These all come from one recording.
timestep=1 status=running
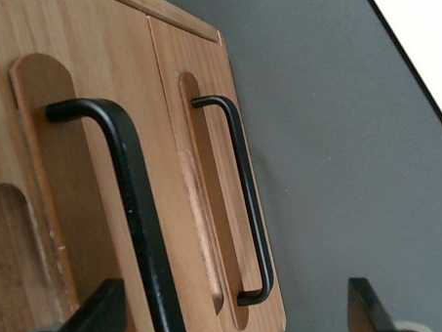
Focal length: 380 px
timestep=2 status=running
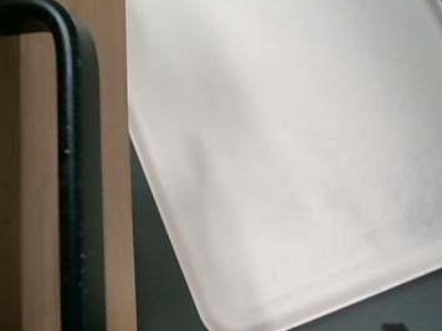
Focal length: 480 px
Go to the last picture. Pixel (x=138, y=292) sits 0.40m from the camera.
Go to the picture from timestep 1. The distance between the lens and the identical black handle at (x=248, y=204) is 0.29m.
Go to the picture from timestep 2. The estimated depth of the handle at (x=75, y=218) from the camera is 0.13m.
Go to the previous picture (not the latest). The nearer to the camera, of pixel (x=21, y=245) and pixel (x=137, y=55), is pixel (x=21, y=245).
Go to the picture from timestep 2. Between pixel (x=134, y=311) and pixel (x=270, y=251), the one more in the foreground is pixel (x=134, y=311).
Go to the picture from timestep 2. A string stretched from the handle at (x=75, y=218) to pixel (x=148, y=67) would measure 0.30m.
